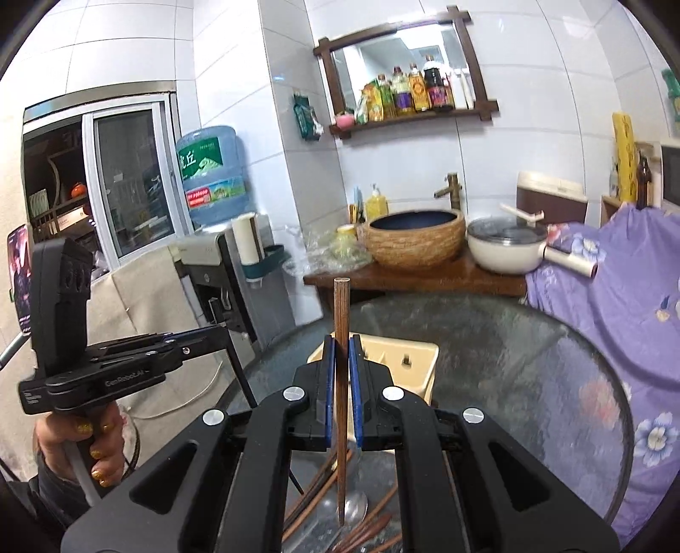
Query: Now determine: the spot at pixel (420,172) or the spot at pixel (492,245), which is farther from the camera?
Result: spot at pixel (420,172)
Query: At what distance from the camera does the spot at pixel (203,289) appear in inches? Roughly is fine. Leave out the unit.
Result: 41
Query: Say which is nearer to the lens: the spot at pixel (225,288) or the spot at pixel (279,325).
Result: spot at pixel (225,288)
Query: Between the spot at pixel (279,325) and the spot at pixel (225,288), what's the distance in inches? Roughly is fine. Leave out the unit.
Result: 13
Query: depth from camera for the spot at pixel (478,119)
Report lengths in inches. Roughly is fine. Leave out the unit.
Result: 33
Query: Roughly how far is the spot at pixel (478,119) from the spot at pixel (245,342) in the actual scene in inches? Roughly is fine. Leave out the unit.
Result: 54
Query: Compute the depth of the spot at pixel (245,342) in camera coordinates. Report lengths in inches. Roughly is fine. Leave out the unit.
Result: 40
